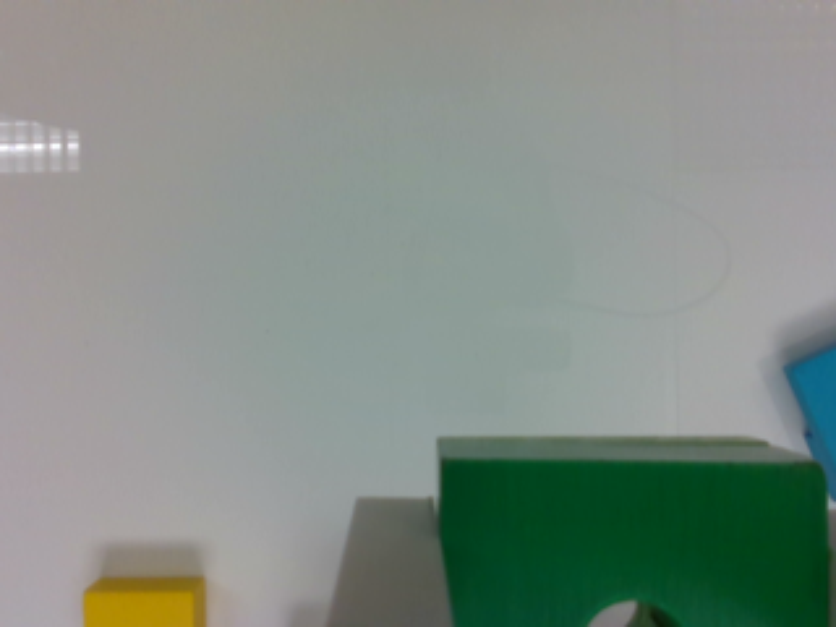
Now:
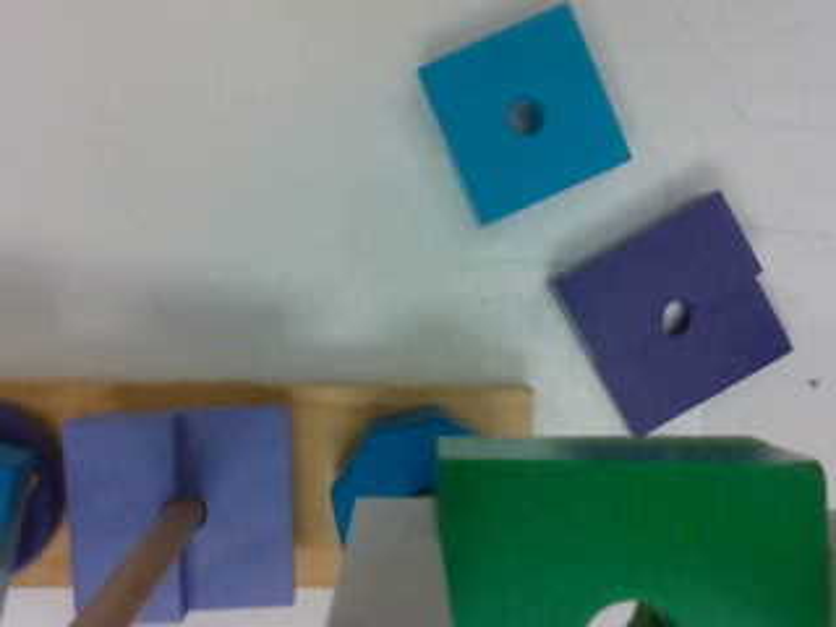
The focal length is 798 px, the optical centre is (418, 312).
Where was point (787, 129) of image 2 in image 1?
out of view
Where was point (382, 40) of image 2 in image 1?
[742, 328]
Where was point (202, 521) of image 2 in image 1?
out of view
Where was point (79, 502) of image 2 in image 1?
out of view
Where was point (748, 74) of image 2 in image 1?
out of view
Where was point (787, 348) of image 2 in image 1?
out of view
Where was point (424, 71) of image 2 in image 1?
[798, 368]
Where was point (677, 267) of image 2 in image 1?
out of view
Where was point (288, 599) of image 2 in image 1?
out of view
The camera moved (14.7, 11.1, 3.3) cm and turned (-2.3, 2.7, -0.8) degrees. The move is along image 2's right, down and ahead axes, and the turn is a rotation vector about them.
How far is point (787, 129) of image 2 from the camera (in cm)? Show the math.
Match in image 1: out of view, so can't triangulate
Estimated depth ~ 36.0 cm
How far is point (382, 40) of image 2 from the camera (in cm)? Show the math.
Match in image 1: (742, 328)
Lens distortion: small
Corrected for the turn = (742, 328) rotated by (2.3, -2.7, 0.8) degrees = (699, 300)
Parallax in x = 699 - 382 = 317 px
Pixels from centre = 699 - 418 = 281 px
Depth = (focal length * move right - pixels from centre * move ahead) / parallax = (798 * 14.7 - 281 * 3.3) / 317 = (11730.6 - 927.3) / 317 = 10803.3 / 317 = 34.1 cm
